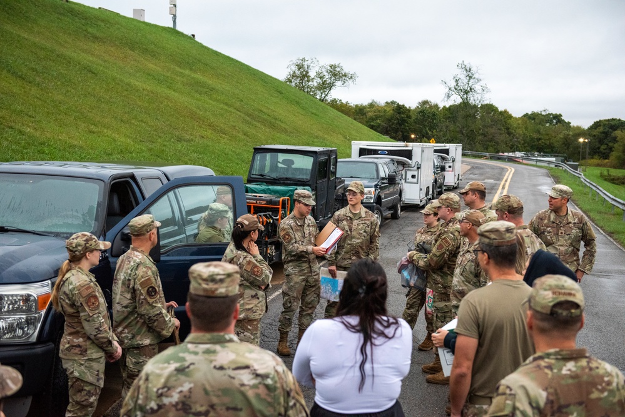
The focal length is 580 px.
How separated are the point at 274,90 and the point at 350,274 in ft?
174

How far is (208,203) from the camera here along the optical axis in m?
6.52

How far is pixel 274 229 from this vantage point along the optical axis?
370 inches

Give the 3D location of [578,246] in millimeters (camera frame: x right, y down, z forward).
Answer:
(3535, 507, 7703)

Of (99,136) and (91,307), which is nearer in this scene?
(91,307)

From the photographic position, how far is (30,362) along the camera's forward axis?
4527mm

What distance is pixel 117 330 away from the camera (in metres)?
4.67

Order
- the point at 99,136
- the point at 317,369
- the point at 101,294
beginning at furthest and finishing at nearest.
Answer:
the point at 99,136 → the point at 101,294 → the point at 317,369

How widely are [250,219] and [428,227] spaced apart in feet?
8.20

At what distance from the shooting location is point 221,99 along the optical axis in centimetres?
4109

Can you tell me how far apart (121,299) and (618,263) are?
11629 millimetres

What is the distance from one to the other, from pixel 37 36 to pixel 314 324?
35162 mm

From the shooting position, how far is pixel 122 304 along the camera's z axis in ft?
15.1

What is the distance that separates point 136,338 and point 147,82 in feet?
111

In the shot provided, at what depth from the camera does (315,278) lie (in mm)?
7078

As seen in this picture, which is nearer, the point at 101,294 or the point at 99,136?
the point at 101,294

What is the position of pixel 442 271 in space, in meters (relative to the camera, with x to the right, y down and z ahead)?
(1.42, 0.69, 6.33)

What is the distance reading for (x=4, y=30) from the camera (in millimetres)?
29422

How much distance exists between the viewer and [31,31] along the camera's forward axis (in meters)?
33.3

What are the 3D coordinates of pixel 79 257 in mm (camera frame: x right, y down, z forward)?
(-1726, 361, 4285)

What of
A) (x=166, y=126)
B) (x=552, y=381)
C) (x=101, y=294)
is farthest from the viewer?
(x=166, y=126)

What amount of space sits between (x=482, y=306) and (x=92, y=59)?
1381 inches

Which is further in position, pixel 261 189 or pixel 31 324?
pixel 261 189
